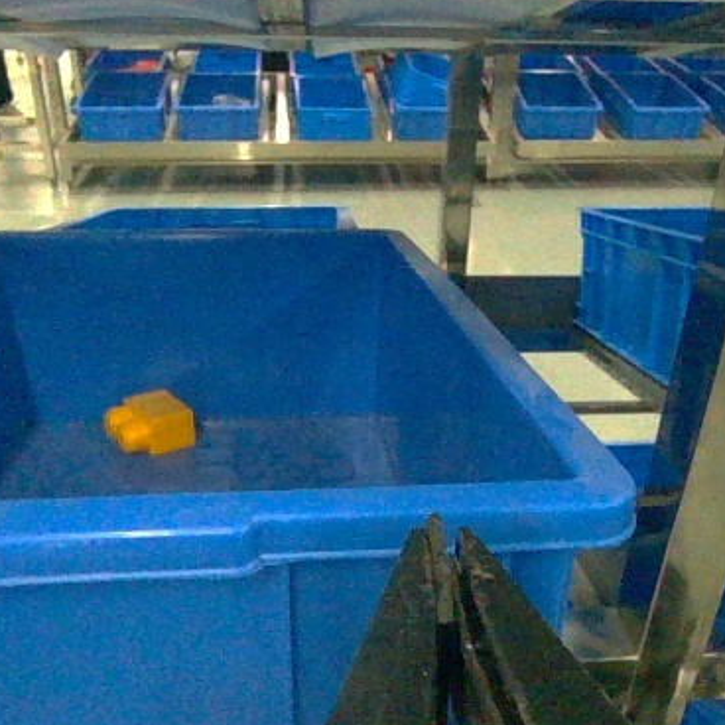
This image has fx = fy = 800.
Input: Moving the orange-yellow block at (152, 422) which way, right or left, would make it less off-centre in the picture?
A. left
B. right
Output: B. right
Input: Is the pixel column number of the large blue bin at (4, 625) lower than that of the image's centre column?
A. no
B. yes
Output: B. yes
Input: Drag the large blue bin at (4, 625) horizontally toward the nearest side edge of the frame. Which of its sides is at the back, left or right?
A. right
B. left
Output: A. right
